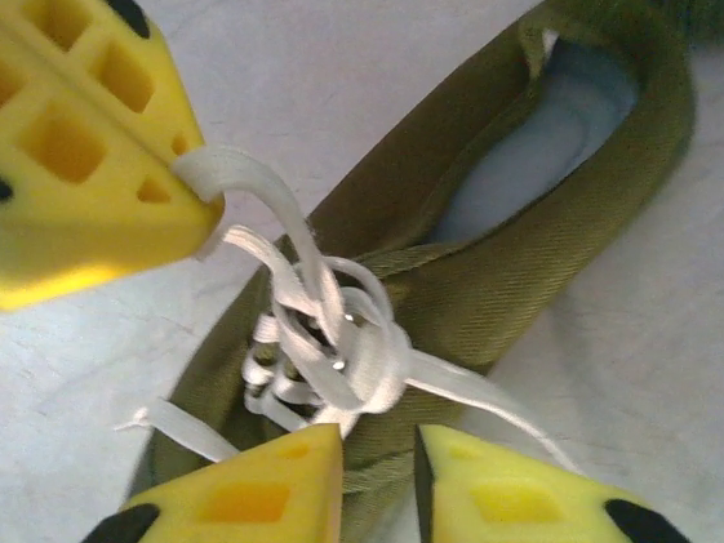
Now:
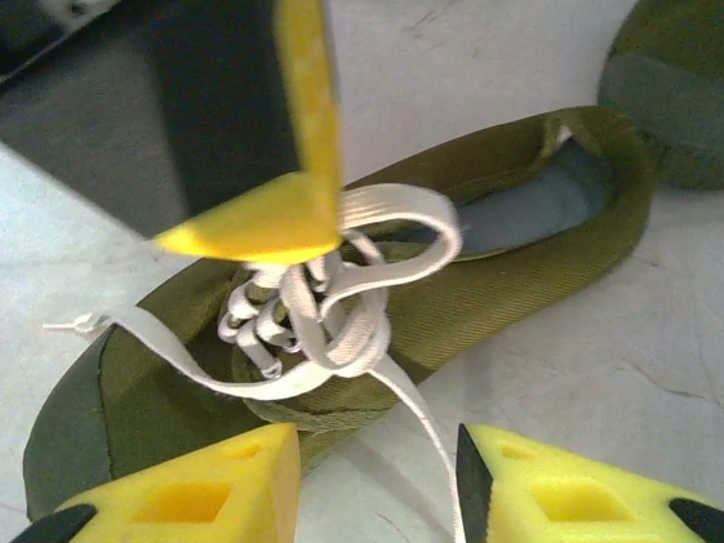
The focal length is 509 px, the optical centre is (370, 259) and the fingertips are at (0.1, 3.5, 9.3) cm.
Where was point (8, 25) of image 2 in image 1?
out of view
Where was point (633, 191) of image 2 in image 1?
[658, 72]
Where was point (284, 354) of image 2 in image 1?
[311, 410]
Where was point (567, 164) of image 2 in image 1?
[571, 69]
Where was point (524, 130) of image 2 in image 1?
[501, 53]
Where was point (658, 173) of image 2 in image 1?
[691, 31]
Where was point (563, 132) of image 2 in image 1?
[546, 37]
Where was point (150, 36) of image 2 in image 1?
out of view
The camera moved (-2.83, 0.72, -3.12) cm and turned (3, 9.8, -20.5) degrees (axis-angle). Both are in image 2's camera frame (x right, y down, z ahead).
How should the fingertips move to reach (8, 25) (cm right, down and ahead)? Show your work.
In image 1: out of view, so can't triangulate
Estimated depth ≈ 8.3 cm
Right of the camera = (x − centre x) × depth ÷ focal length = (8 − 370) × 8.3 ÷ 509 = -5.9 cm
Down from the camera = (y − centre y) × depth ÷ focal length = (25 − 259) × 8.3 ÷ 509 = -3.8 cm
Offset = (right, down, depth) − fingertips = (-5.9, -3.8, 8.3) − (0.1, 3.5, 9.3) = (-6.0, -7.3, -1.0) cm
Between the fingers? no
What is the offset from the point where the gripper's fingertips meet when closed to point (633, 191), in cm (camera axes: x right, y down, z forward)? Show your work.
In image 1: (658, 72)
Lens distortion: small
Without the rotation = (658, 72) rotated by (-3, -9.8, 20.5) degrees = (588, 202)
Disparity in x = 588 − 633 = -45 px
Pixels from centre = 588 − 370 = 218 px
Depth = (focal length × move right − pixels from centre × move ahead) ÷ disparity = (509 × (-2.83) − 218 × (-3.12)) ÷ (-45) = (-1440.47 − (-680.16)) ÷ (-45) = -760.31 ÷ (-45) = 16.9 cm
Right of the camera = (x − centre x) × depth ÷ focal length = (633 − 370) × 16.9 ÷ 509 = 8.7 cm
Down from the camera = (y − centre y) × depth ÷ focal length = (191 − 259) × 16.9 ÷ 509 = -2.3 cm
Offset = (right, down, depth) − fingertips = (8.7, -2.3, 16.9) − (0.1, 3.5, 9.3) = (8.6, -5.8, 7.6) cm
Between the fingers? no
